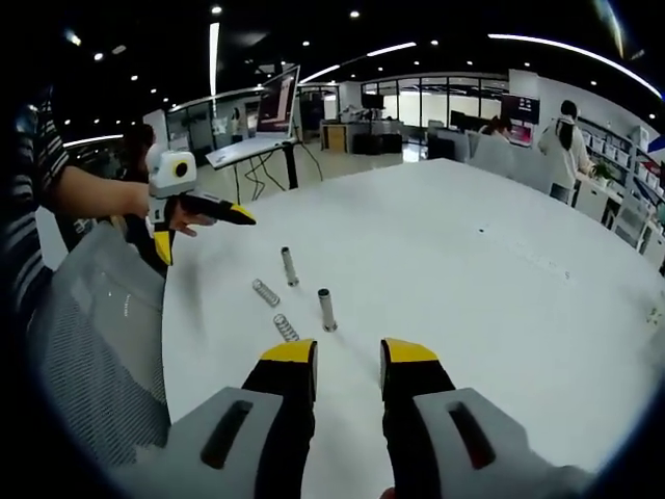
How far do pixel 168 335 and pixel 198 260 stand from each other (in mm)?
185

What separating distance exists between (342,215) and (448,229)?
0.758 ft

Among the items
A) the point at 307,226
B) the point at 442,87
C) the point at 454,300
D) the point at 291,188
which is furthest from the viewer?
the point at 442,87

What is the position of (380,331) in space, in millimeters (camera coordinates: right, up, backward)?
(44, -94, -232)

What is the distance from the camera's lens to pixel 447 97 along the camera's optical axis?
3.93 meters

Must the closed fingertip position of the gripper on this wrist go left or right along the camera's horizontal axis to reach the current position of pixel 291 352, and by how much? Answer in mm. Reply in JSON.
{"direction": "left", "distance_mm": 27}

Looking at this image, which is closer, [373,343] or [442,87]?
[373,343]

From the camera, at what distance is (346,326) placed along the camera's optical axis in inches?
9.50

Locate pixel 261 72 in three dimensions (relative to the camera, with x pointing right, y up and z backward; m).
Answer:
(-1.989, 4.348, -3.910)

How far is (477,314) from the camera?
0.757ft

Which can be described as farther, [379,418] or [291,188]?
[291,188]

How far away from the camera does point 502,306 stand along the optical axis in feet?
0.76

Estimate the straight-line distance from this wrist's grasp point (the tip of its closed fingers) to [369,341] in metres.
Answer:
0.11

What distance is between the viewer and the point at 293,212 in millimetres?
522

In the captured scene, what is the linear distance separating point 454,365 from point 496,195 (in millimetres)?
622

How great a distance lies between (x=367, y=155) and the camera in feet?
15.32

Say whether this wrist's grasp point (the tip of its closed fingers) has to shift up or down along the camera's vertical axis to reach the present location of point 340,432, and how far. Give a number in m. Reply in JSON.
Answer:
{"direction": "down", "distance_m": 0.097}

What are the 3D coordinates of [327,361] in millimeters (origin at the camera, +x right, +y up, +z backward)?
(-14, -117, -204)

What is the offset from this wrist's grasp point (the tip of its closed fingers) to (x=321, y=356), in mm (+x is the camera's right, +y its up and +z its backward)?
(-25, -52, -84)

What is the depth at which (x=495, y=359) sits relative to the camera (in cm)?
17.4

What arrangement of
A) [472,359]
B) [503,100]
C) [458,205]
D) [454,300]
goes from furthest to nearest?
[503,100], [458,205], [454,300], [472,359]

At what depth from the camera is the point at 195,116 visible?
382.4 cm

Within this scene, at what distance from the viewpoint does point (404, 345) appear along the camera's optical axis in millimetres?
92

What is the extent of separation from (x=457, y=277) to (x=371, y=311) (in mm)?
144

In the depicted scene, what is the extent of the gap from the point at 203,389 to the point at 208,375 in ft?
0.06

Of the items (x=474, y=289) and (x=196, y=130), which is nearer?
(x=474, y=289)

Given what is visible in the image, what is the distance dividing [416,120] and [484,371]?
19.462 ft
